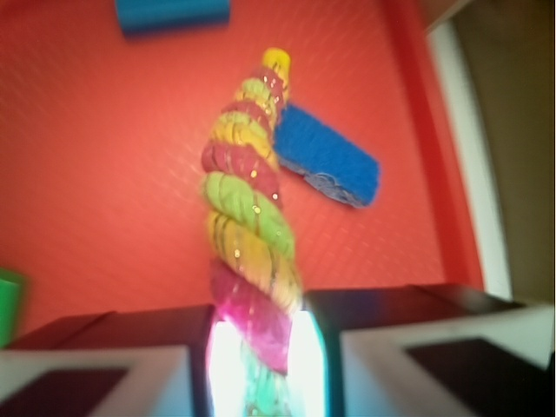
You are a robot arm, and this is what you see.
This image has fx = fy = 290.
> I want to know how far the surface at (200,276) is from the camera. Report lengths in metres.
Looks like 0.160 m.
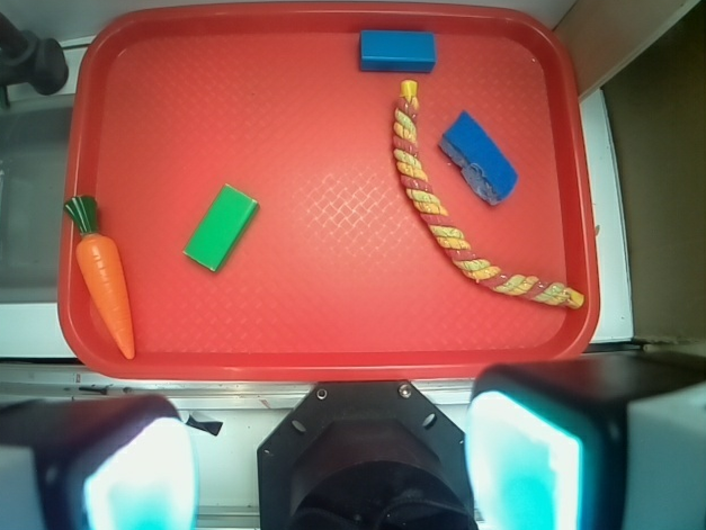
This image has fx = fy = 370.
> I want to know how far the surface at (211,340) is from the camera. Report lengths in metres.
Looks like 0.280 m.
